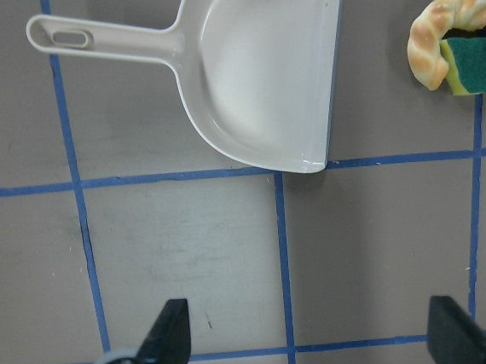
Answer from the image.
**Question:** What vertical correction in the tool frame aligns the tool tip with the green-and-yellow sponge block?
**Answer:** 13.7 centimetres up

**Question:** I'm aiming for the green-and-yellow sponge block: left or right from here?
**Answer:** right

**Question:** Along the gripper's pointing direction, would the green-and-yellow sponge block lie beyond a 13 centimetres advance?
**Answer:** yep

